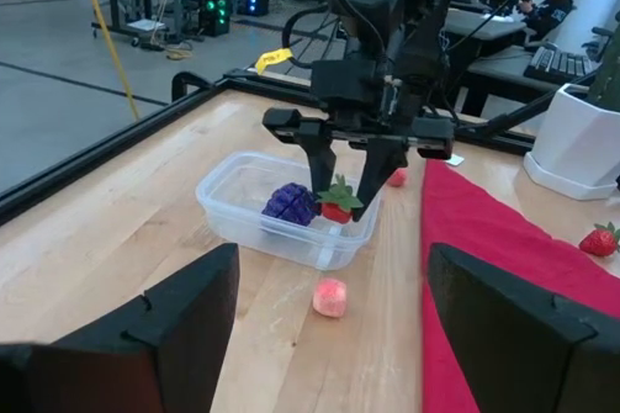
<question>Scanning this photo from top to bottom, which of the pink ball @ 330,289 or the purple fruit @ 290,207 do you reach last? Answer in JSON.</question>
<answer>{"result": "the pink ball"}</answer>
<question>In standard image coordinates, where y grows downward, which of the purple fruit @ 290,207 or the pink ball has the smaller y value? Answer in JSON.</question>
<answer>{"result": "the purple fruit"}</answer>
